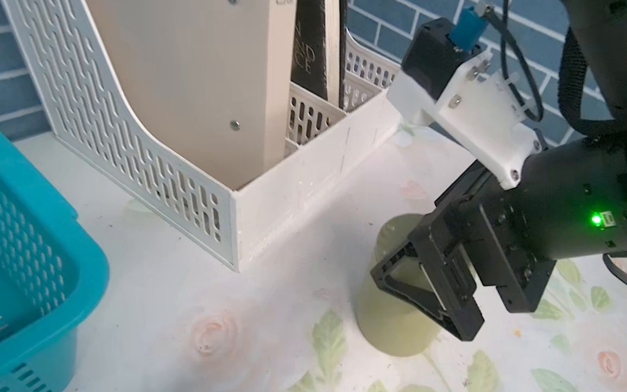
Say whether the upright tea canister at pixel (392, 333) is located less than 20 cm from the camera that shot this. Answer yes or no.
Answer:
no
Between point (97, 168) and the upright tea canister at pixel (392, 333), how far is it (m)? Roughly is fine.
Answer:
My estimate is 0.33 m.
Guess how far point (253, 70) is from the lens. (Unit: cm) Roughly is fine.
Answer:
It's 26 cm away.
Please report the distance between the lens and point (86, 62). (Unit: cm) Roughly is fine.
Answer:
It's 32 cm away.
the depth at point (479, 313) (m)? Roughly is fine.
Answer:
Estimated at 0.18 m.
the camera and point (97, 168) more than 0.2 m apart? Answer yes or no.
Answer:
yes
